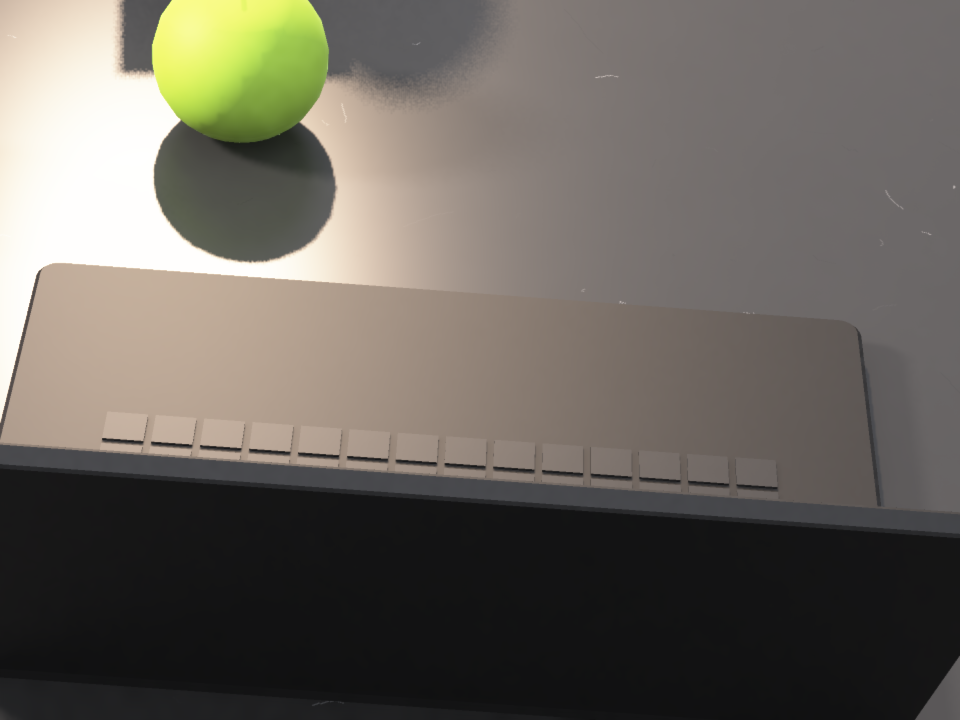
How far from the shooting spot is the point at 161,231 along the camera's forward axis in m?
1.264

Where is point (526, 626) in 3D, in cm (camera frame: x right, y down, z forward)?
(1.5, 8.7, 96.0)

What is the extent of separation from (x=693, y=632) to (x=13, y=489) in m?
0.231

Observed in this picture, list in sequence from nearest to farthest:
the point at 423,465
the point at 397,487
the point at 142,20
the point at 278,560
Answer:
the point at 397,487, the point at 278,560, the point at 423,465, the point at 142,20

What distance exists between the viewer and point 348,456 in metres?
1.138

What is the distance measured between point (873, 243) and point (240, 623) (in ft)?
1.410

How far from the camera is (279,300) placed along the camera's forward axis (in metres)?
1.213

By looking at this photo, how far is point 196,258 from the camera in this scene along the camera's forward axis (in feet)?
4.103

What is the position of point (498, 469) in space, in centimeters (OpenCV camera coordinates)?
(0.7, 4.3, 114.0)

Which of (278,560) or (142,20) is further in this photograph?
(142,20)

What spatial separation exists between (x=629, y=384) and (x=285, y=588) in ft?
0.932

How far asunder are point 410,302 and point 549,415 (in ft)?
0.291

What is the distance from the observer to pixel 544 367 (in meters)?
1.191

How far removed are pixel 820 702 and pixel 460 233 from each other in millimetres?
335

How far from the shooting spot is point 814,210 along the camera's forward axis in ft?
4.300

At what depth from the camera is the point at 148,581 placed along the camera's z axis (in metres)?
0.940

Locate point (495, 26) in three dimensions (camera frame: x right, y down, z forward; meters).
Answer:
(0.007, -0.160, 1.410)

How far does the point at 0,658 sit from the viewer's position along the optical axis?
1.032 m

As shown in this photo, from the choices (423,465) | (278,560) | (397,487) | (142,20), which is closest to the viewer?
(397,487)

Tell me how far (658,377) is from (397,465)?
123 millimetres

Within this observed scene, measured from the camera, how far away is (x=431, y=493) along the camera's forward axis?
85.2cm

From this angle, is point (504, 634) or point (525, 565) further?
point (504, 634)

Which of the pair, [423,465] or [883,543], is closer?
[883,543]
